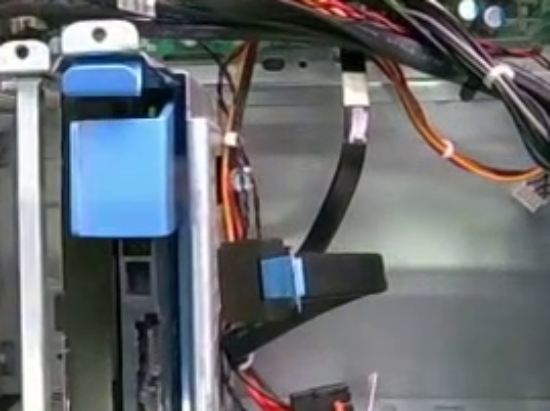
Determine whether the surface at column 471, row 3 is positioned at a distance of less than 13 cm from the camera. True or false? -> False
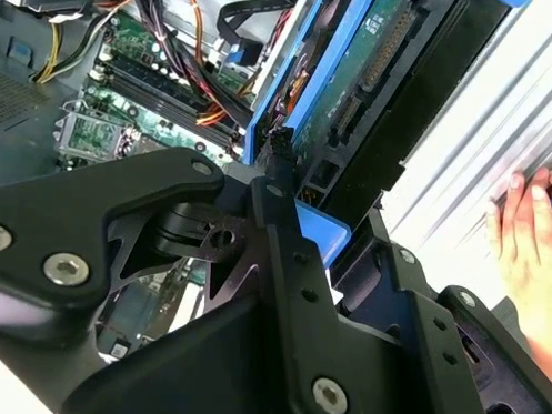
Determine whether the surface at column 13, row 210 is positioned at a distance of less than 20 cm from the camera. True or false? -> True
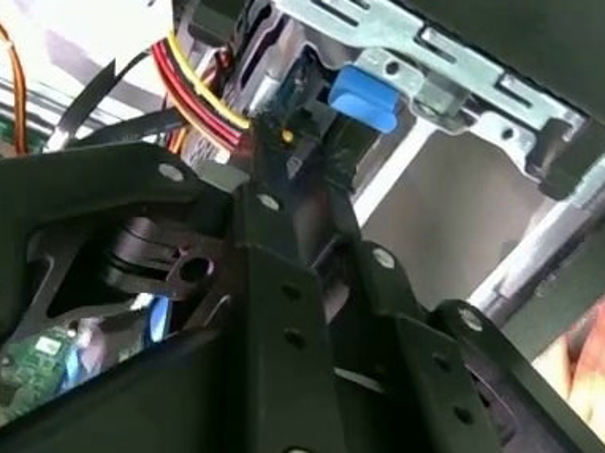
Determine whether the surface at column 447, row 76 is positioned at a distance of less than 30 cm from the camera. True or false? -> True
